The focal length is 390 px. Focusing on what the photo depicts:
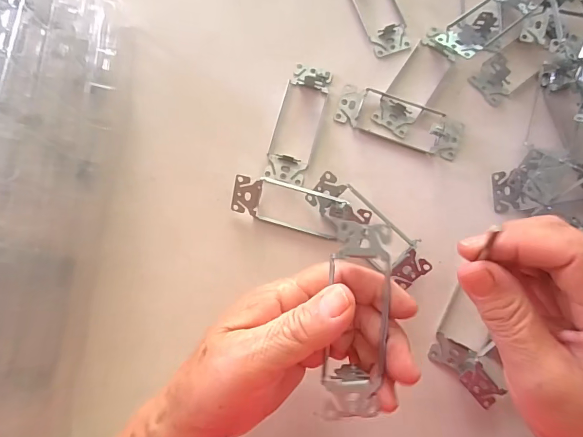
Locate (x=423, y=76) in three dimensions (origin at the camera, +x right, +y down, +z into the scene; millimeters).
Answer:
(115, -123, 335)

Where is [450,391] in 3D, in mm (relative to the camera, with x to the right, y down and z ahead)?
(121, 131, 299)

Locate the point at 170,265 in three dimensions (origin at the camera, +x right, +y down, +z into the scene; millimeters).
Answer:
(-97, 38, 317)

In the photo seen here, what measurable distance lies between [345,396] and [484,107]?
0.265 metres

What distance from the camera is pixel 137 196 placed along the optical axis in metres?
0.318

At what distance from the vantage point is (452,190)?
325 mm

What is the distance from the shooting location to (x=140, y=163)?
0.323 meters

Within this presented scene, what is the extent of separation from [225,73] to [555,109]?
291mm

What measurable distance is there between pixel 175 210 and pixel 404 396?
0.233 metres

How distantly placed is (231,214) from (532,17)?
0.313 meters

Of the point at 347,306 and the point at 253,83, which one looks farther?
the point at 253,83

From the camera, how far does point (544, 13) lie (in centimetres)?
33.2

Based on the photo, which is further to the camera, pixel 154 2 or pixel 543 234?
pixel 154 2

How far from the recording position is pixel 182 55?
341 millimetres

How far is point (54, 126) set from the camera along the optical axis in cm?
27.9

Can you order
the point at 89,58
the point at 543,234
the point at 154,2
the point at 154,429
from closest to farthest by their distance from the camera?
the point at 543,234 → the point at 154,429 → the point at 89,58 → the point at 154,2

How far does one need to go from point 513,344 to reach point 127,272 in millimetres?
268

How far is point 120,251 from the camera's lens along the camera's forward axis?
31.4 centimetres

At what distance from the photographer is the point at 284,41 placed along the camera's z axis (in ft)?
1.121

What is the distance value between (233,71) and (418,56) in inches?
6.43

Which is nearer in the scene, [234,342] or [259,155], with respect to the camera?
[234,342]

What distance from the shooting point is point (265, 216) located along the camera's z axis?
1.044 ft

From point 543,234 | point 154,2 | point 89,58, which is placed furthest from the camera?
point 154,2
